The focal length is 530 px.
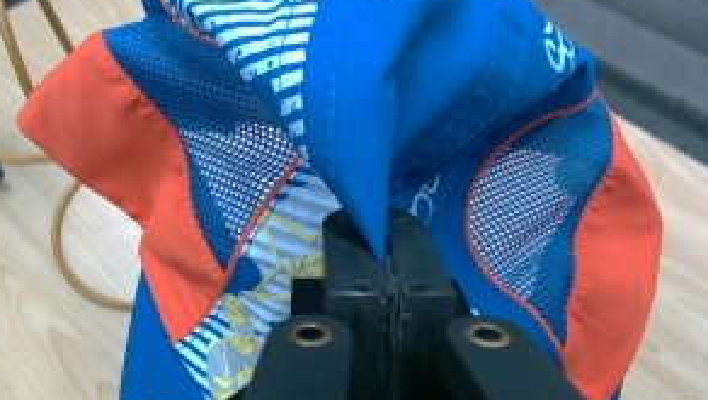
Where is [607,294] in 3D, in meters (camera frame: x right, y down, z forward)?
(0.065, 0.024, 0.138)

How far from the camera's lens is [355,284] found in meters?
0.083

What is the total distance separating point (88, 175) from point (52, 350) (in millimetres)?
263

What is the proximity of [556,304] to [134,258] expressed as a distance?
1.090 feet

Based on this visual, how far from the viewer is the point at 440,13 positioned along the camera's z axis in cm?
11.0

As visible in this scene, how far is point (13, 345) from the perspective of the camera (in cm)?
34.5

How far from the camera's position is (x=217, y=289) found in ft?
0.424

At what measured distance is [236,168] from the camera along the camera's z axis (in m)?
0.127

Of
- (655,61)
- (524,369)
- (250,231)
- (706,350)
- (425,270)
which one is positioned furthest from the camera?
(655,61)

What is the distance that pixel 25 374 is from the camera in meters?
0.335

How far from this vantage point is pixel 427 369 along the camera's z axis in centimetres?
8.1

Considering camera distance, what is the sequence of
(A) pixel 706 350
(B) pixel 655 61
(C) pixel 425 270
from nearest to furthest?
(C) pixel 425 270
(A) pixel 706 350
(B) pixel 655 61

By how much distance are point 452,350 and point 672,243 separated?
0.417 metres

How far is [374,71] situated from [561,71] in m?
0.049

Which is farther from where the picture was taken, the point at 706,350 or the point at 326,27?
the point at 706,350

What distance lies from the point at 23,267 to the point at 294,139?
1.231 ft

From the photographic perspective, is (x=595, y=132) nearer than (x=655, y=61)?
Yes

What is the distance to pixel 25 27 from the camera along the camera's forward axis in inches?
20.78

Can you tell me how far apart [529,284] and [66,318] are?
0.339 m

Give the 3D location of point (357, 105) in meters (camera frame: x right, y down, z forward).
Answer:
(0.000, -0.017, 0.095)

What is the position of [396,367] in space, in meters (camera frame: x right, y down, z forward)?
(0.006, 0.026, 0.081)

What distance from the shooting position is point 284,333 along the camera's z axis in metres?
0.070
